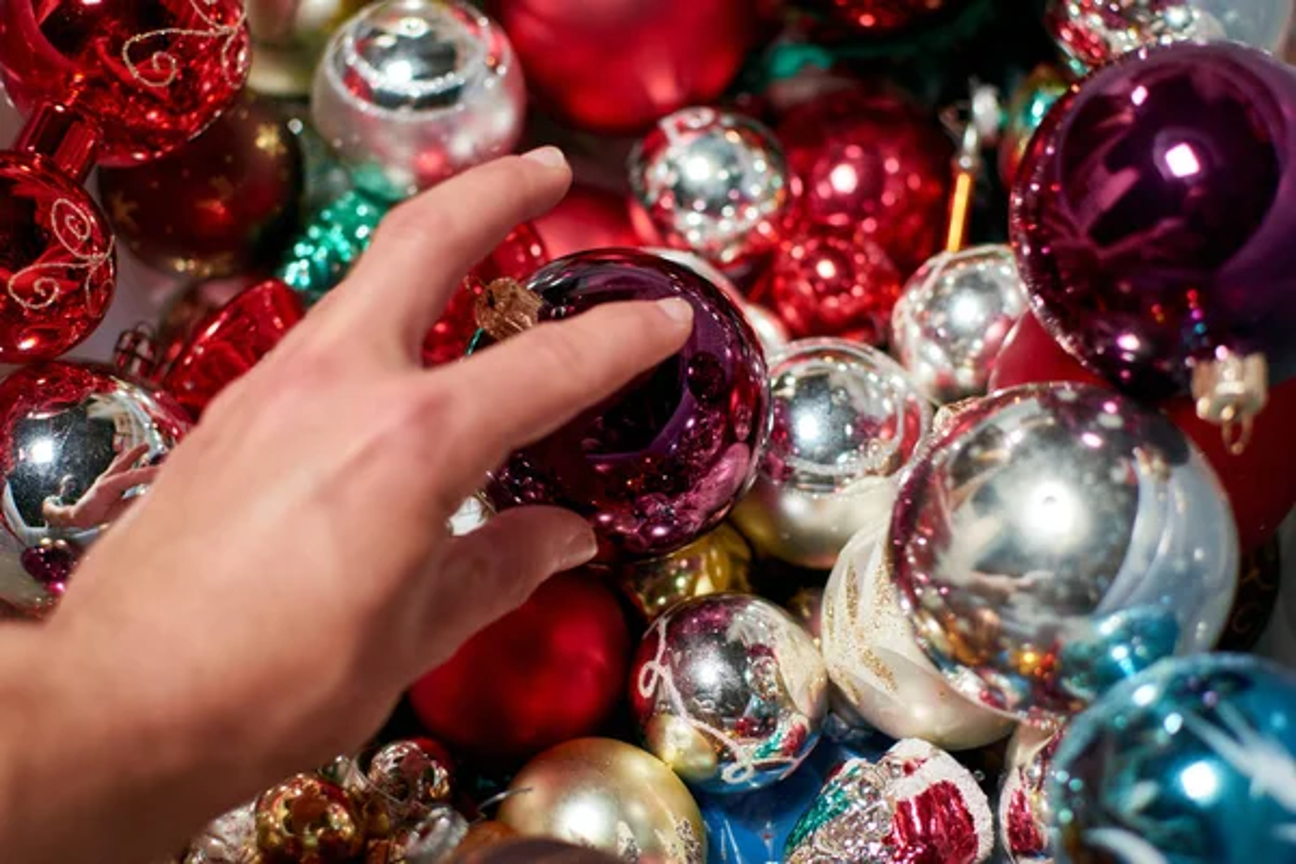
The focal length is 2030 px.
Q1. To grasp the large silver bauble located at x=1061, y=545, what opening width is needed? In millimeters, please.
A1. around 70 mm

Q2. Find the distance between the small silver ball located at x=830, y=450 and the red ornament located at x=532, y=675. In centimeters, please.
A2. around 10 cm

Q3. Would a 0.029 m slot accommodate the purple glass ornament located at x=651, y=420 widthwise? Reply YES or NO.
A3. NO

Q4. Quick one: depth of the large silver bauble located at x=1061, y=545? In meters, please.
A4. around 0.41 m

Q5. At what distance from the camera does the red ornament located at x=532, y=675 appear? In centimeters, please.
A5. around 51 cm

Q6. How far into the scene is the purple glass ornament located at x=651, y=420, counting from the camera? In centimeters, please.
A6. around 45 cm

